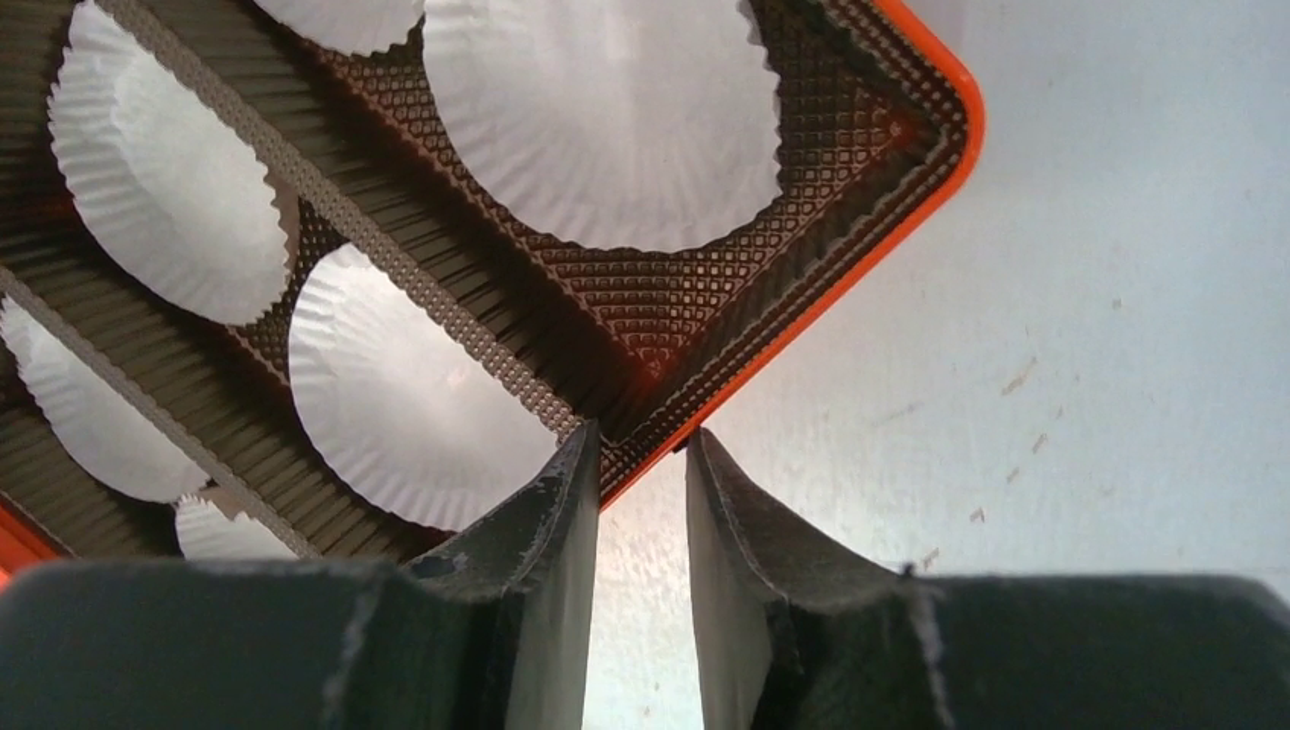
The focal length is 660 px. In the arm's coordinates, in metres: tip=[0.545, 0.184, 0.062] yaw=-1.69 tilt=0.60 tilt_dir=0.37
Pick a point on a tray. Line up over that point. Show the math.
Tray: at (619, 335)
Going straight down, the gripper lands at: (643, 439)
Gap right in the image ≈ -0.017 m
Gap up in the image ≈ 0.013 m
Image right, in the arm's axes = (cos(yaw), sin(yaw)) = (cos(-1.69), sin(-1.69)) = (-0.119, -0.993)
Image up, in the arm's axes = (-sin(yaw), cos(yaw)) = (0.993, -0.119)
Move = gap right × image right + gap up × image up = -0.017 × (-0.119, -0.993) + 0.013 × (0.993, -0.119) = (0.015, 0.015) m
New position = tip + move = (0.545, 0.184) + (0.015, 0.015) = (0.560, 0.199) m
Distance to move = √(0.015² + 0.015²) = 0.021 m
Lined up to begin with (within 0.02 m)? 0.021 ≥ 0.02, so no
